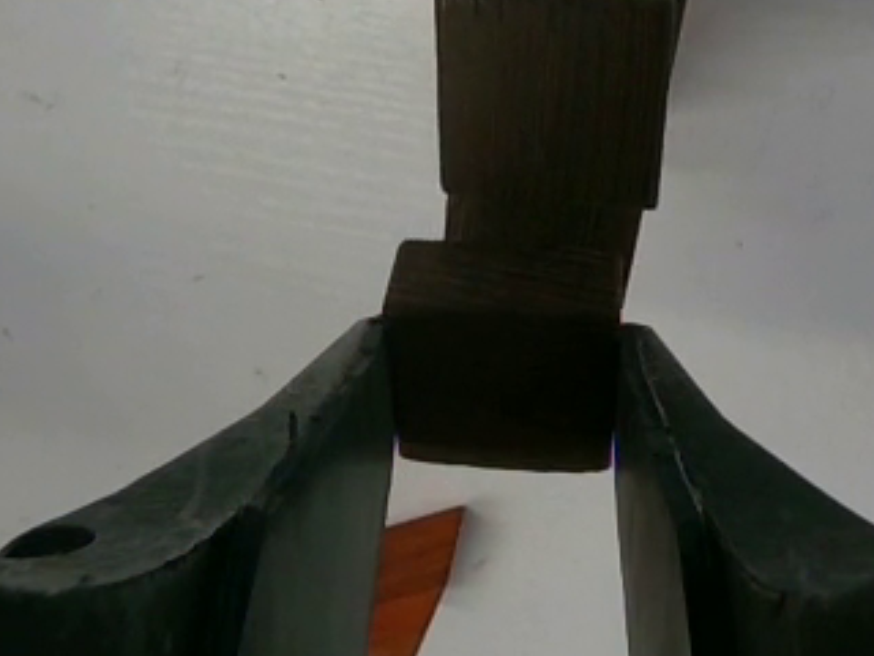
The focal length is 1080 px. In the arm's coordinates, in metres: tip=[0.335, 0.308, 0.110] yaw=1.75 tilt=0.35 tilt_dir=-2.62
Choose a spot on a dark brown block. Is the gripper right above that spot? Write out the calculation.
Dark brown block: pixel (503, 334)
Where the gripper would land: (505, 349)
Gap right in the image ≈ 0.000 m
Gap up in the image ≈ 0.008 m
Image right, in the arm's axes = (cos(yaw), sin(yaw)) = (cos(1.75), sin(1.75)) = (-0.178, 0.984)
Image up, in the arm's axes = (-sin(yaw), cos(yaw)) = (-0.984, -0.178)
Move = gap right × image right + gap up × image up = 0.000 × (-0.178, 0.984) + 0.008 × (-0.984, -0.178) = (-0.008, -0.001) m
Goal = tip + move = (0.335, 0.308) + (-0.008, -0.001) = (0.327, 0.307) m
Distance to move = √((-0.008)² + (-0.001)²) = 0.008 m
Lined up (within 0.02 m)? 0.008 < 0.02, so yes
